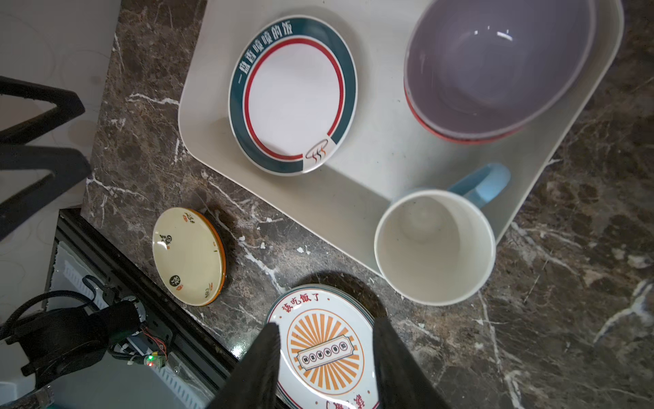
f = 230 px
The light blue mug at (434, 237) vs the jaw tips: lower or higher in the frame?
In the frame, the light blue mug at (434, 237) appears higher than the jaw tips.

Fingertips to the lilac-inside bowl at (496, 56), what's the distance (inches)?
The fingertips are 9.8 inches from the lilac-inside bowl at (496, 56).

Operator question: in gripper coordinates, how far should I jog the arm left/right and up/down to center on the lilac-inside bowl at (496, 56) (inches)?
The in-plane displacement from the gripper axis to the lilac-inside bowl at (496, 56) amounts to 5.9 inches right and 4.1 inches up.

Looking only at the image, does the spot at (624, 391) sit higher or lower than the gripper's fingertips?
The spot at (624, 391) is lower in the image.

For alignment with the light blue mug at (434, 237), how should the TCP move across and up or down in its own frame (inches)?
The in-plane displacement from the gripper axis to the light blue mug at (434, 237) amounts to 4.9 inches right and 2.4 inches down.

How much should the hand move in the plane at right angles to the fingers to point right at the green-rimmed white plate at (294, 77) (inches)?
1.6 inches left and 3.5 inches up should do it.

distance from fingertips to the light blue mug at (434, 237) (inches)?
8.1 inches.

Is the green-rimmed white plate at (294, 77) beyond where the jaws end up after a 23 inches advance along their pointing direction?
no

